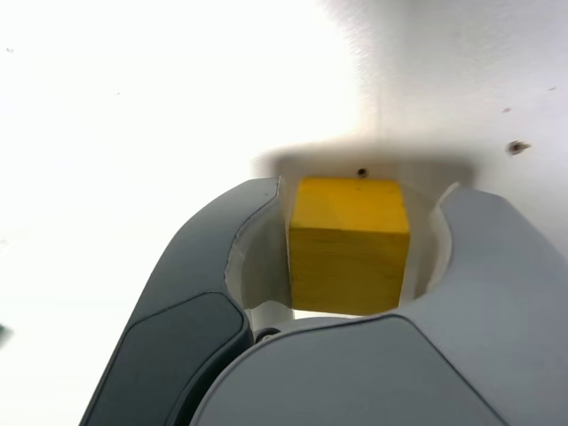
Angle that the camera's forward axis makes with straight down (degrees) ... 32 degrees
